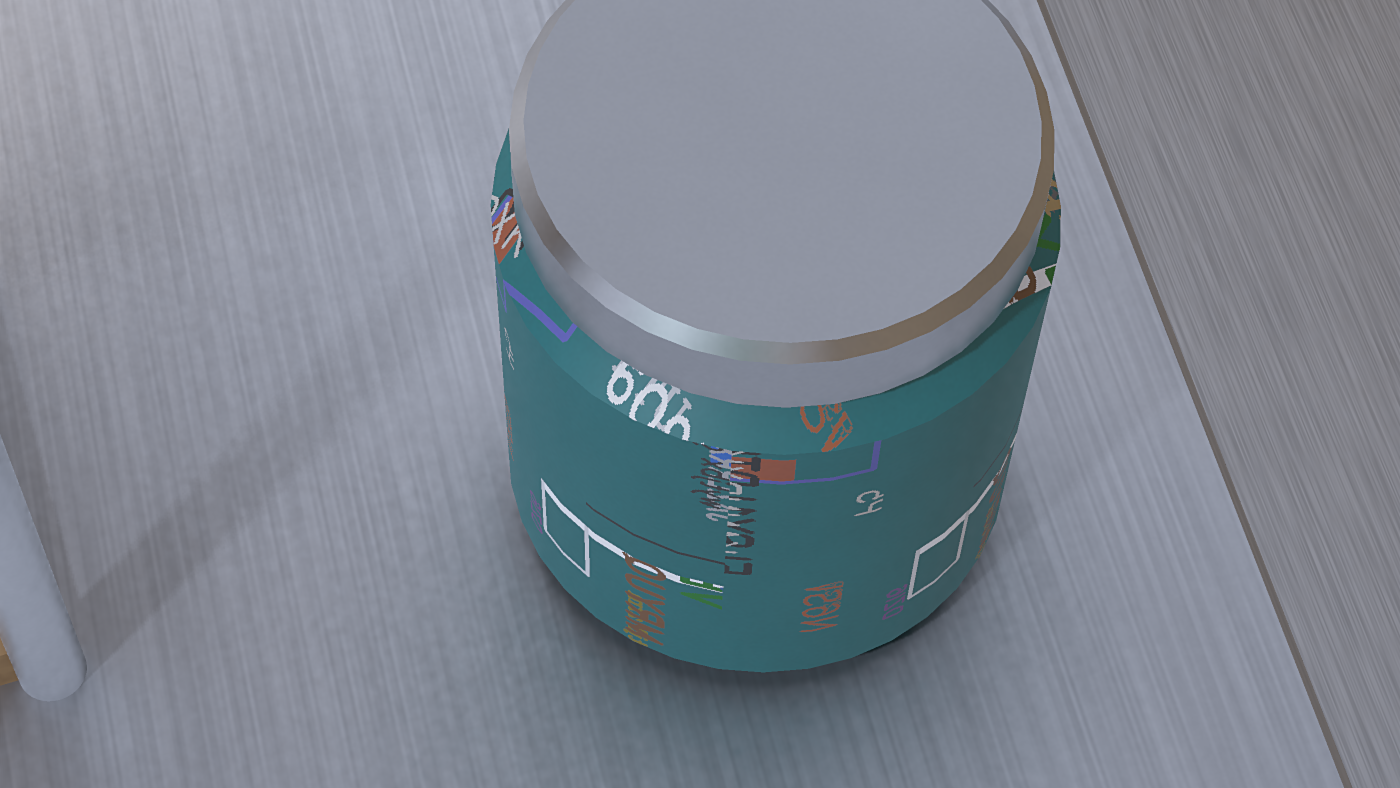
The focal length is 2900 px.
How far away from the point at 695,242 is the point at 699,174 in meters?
0.011

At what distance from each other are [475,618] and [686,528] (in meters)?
0.060

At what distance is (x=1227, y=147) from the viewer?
159.6 centimetres

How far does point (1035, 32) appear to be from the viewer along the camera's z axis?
1.682ft

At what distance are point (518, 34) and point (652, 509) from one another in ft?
0.441

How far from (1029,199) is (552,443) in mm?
78

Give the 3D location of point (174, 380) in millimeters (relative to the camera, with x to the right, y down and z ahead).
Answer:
(-86, -2, 473)

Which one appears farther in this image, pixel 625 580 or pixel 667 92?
pixel 625 580

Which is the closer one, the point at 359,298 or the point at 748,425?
the point at 748,425

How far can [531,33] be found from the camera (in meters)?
0.510

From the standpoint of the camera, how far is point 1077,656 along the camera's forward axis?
1.481ft

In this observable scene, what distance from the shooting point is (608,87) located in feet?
1.273

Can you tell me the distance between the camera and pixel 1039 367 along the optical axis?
1.567 ft

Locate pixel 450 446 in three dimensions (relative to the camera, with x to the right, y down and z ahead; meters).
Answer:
(-0.040, 0.008, 0.468)

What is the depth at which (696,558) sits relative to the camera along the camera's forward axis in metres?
0.413

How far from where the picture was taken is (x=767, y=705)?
446mm

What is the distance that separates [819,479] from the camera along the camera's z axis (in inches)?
15.36

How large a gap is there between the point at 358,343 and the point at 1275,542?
105.8cm

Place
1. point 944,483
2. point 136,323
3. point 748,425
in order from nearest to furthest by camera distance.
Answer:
point 748,425 < point 944,483 < point 136,323

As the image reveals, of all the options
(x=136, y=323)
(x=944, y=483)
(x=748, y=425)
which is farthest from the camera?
(x=136, y=323)

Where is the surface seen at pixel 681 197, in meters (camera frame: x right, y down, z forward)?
(-0.002, -0.026, 0.379)

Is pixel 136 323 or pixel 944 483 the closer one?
pixel 944 483

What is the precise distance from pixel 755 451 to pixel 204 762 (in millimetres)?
111
